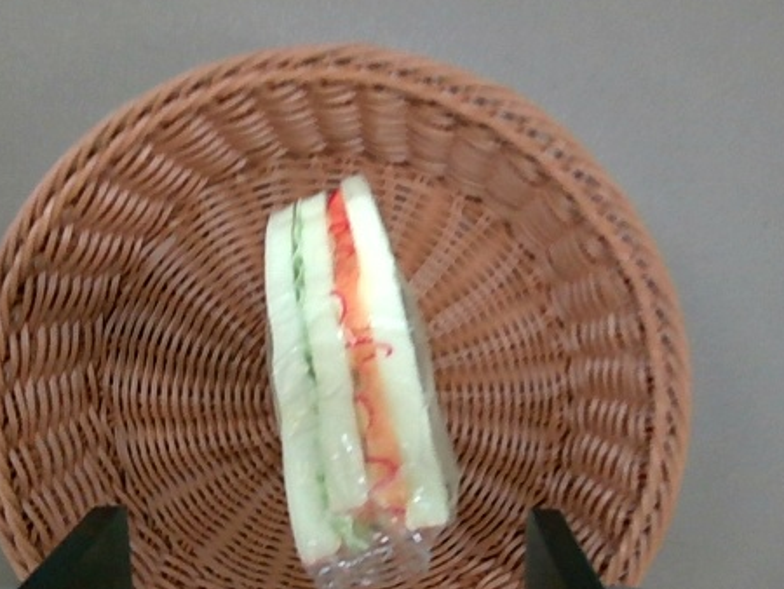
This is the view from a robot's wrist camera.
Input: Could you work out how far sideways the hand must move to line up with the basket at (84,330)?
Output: My estimate is 0.122 m to the left.
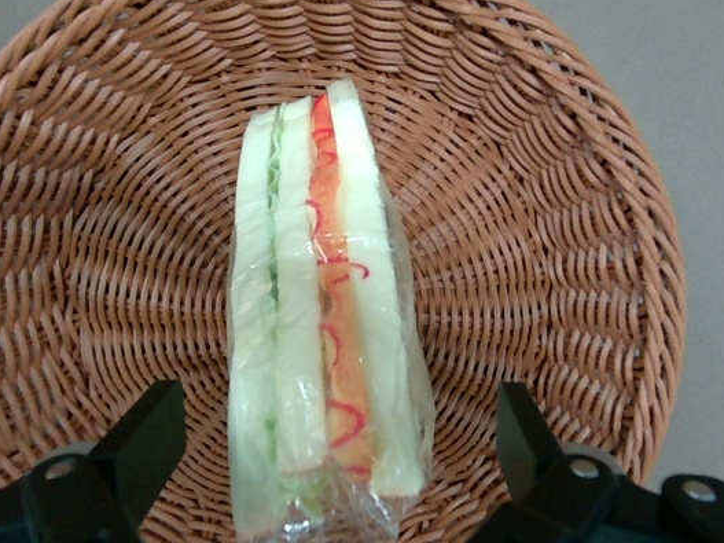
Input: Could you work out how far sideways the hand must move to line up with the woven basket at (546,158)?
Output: My estimate is 0.079 m to the right.
